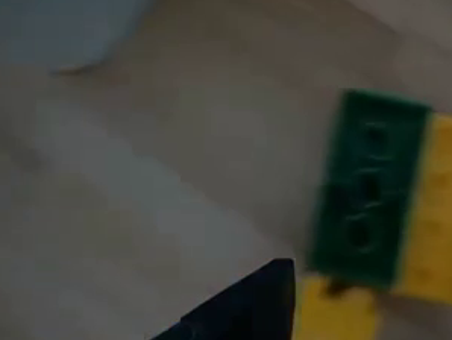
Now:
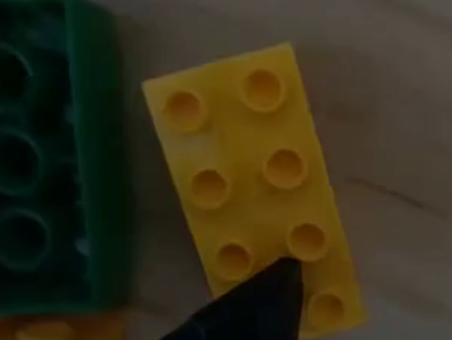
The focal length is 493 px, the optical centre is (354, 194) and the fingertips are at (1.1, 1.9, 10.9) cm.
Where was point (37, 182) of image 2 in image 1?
[381, 202]
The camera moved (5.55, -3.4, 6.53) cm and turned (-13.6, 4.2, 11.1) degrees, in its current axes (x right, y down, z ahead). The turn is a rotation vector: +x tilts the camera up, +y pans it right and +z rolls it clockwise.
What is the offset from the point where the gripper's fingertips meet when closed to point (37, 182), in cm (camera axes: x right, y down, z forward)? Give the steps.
Match in image 1: (381, 202)
Lens distortion: small
Without the rotation = (381, 202) rotated by (13.6, -4.2, -11.1) degrees = (335, 82)
Shift in x = 335 - 37 = 298 px
Pixels from centre = 335 - 354 = -19 px
Depth = (focal length · move right - pixels from centre · move ahead) / shift = (493 · 5.55 - (-19) · 6.53) / 298 = (2736.15 - (-124.07)) / 298 = 2860.22 / 298 = 9.6 cm
Right of the camera = (x - centre x) · depth / focal length = (37 - 354) · 9.6 / 493 = -6.2 cm
Down from the camera = (y - centre y) · depth / focal length = (182 - 194) · 9.6 / 493 = -0.2 cm
From the fingertips = (right, down, depth) - fingertips = (-6.2, -0.2, 9.6) - (1.1, 1.9, 10.9) = (-7.3, -2.1, -1.3) cm
Between the fingers? no
